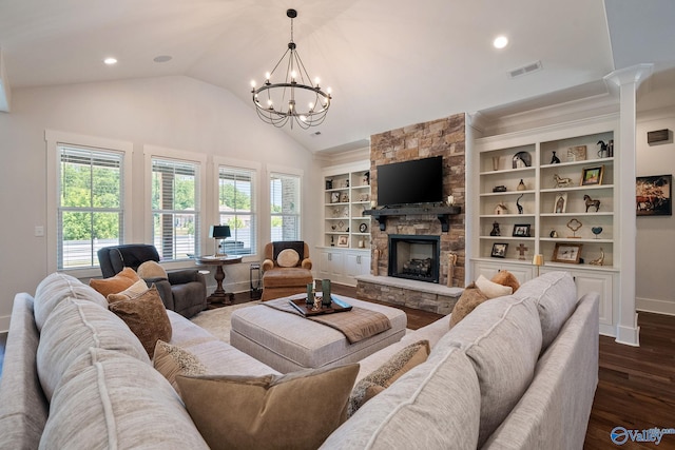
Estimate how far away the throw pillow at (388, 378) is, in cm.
107.8
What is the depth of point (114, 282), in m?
2.324
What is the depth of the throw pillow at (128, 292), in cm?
219.2
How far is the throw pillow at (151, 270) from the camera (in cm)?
387.8
